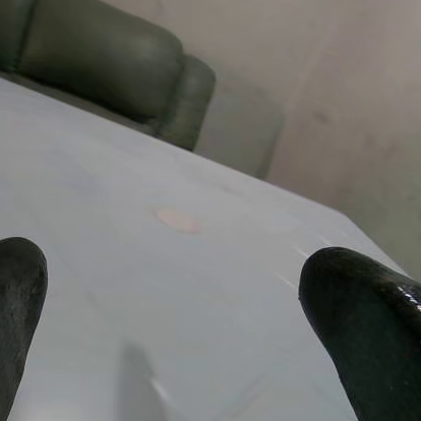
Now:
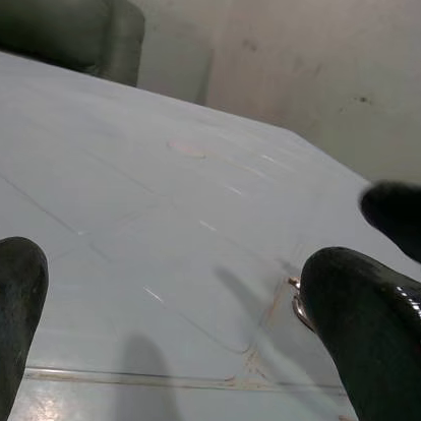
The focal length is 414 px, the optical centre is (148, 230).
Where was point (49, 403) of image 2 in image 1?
out of view
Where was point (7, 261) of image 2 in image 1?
on the gripper
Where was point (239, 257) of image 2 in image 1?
[149, 385]
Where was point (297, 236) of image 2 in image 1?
[270, 359]
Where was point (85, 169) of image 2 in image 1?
[20, 226]
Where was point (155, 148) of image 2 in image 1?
[141, 213]
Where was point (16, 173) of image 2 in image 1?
out of view
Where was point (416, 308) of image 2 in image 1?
on the gripper
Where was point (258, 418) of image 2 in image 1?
out of view
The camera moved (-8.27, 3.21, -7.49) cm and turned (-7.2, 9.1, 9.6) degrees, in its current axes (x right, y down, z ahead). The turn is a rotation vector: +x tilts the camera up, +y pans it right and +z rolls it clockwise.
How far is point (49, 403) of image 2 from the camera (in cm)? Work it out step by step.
In image 1: out of view, so can't triangulate
Depth: about 13.9 cm
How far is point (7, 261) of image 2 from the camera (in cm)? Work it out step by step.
In image 1: it moves with the camera, so can't triangulate
Depth: about 8.3 cm
